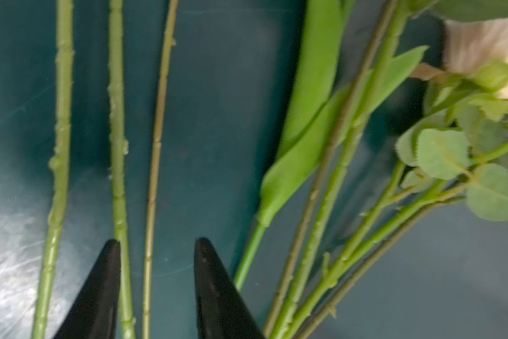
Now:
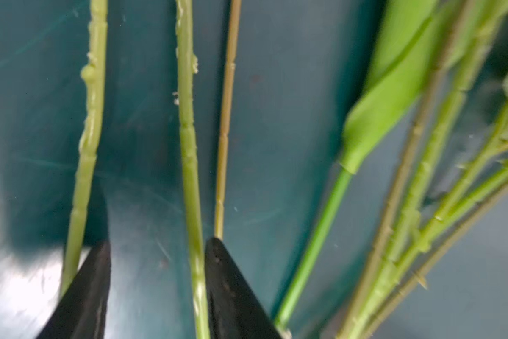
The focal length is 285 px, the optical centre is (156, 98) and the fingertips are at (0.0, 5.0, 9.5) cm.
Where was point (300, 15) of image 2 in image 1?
[220, 99]
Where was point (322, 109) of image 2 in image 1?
[241, 173]
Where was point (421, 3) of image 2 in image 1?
[317, 91]
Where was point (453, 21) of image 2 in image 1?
[343, 106]
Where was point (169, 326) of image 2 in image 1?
out of view
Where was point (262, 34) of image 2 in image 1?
[186, 116]
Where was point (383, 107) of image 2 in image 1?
[289, 174]
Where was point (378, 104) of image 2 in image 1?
[285, 171]
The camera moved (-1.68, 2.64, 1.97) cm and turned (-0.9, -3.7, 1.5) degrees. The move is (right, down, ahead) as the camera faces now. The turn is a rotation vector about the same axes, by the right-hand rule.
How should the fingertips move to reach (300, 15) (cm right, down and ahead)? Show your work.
In image 1: (220, 99)
Lens distortion: small
Without the rotation = (220, 99) rotated by (0.9, 3.7, -1.5) degrees = (240, 93)
Disparity in y = 93 - 15 = 78 px
Pixels from centre = 93 - 98 = -5 px
Depth = (focal length * move down - pixels from centre * move ahead) / disparity = (285 * 2.64 - (-5) * 1.97) / 78 = (752.4 - (-9.85)) / 78 = 762.25 / 78 = 9.8 cm
Right of the camera ~ 4.9 cm
Down from the camera ~ -2.6 cm
From the fingertips = (right, down, depth) - fingertips = (4.9, -2.6, 9.8) - (0.0, 5.0, 9.5) = (4.9, -7.6, 0.3) cm
Between the fingers? no
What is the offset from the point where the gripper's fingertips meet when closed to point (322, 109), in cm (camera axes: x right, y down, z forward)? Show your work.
In image 1: (241, 173)
Lens distortion: small
Without the rotation = (241, 173) rotated by (0.9, 3.7, -1.5) degrees = (263, 167)
Disparity in x = 263 - 322 = -59 px
Pixels from centre = 263 - 156 = 107 px
Depth = (focal length * move right - pixels from centre * move ahead) / disparity = (285 * (-1.68) - 107 * 1.97) / (-59) = (-478.8 - 210.79) / (-59) = -689.59 / (-59) = 11.7 cm
Right of the camera = (x - centre x) * depth / focal length = (322 - 156) * 11.7 / 285 = 6.8 cm
Down from the camera = (y - centre y) * depth / focal length = (109 - 98) * 11.7 / 285 = 0.5 cm
From the fingertips = (right, down, depth) - fingertips = (6.8, 0.5, 11.7) - (0.0, 5.0, 9.5) = (6.8, -4.5, 2.2) cm
Between the fingers? no
